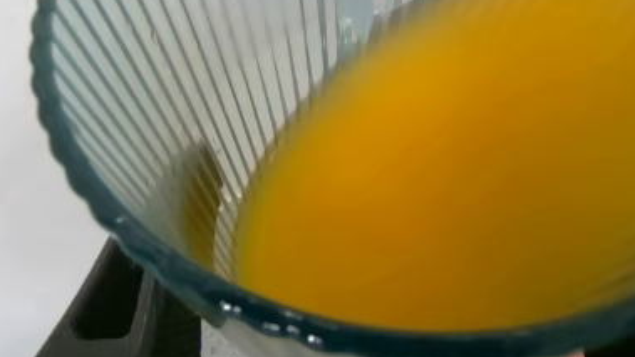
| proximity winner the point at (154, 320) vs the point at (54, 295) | The point at (154, 320). |
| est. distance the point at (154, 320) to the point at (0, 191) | 29.2 cm. |
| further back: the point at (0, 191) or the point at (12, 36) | The point at (0, 191). |
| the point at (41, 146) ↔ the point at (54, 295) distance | 13.3 cm. |
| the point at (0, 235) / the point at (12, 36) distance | 13.8 cm. |
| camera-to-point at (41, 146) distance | 31.2 cm. |
